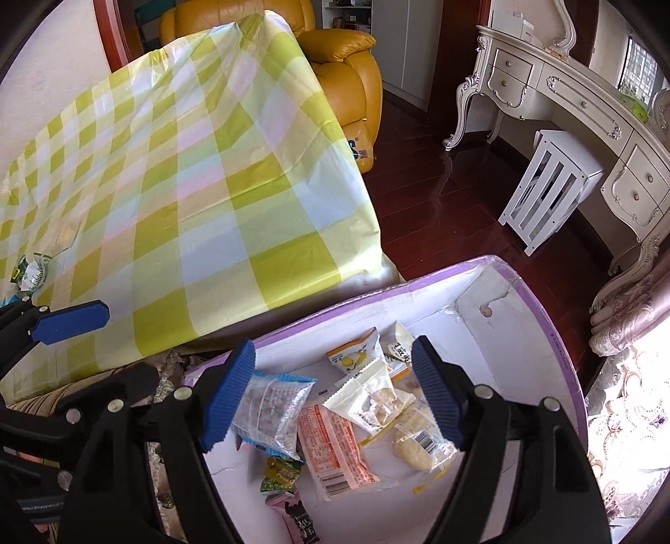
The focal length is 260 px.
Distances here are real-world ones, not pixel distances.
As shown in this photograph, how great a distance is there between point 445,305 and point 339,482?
22.9 cm

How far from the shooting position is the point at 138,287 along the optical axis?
0.175 metres

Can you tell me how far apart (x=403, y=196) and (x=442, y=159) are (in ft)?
1.447

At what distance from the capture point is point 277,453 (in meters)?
0.192

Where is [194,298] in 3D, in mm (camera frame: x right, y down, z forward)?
(-102, 17, 170)

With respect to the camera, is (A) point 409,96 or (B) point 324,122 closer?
(B) point 324,122

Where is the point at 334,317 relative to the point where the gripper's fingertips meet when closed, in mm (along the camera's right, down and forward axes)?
(-1, -5, 64)

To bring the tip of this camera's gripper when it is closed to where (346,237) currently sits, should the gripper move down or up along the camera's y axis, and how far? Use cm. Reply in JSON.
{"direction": "up", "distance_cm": 6.5}

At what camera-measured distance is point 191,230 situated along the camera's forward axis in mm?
202

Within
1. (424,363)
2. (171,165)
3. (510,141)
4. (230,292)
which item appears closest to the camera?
(424,363)

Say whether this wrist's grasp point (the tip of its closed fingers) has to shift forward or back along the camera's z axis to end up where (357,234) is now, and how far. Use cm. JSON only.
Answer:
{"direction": "forward", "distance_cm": 6.2}

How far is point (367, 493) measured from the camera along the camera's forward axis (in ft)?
0.640

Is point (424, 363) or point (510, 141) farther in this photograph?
point (510, 141)

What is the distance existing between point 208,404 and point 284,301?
112 millimetres

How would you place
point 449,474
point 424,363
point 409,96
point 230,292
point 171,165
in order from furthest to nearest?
point 409,96
point 171,165
point 449,474
point 230,292
point 424,363

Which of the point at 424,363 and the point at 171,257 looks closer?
the point at 424,363

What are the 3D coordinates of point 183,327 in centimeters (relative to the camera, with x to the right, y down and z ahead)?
(-10.8, 3.7, 16.0)

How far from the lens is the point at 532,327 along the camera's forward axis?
19.1 cm

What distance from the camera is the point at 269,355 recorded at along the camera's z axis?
201 mm

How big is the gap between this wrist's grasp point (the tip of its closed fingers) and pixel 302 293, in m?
0.061

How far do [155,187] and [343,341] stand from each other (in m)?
0.279

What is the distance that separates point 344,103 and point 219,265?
2.881 ft

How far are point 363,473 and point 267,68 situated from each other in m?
0.412

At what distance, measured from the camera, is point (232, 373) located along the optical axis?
8.7 centimetres

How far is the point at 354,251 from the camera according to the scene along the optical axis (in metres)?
0.186

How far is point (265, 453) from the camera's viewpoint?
0.695 ft

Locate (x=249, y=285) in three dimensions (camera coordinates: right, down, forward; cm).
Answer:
(-5.9, 0.7, 17.4)
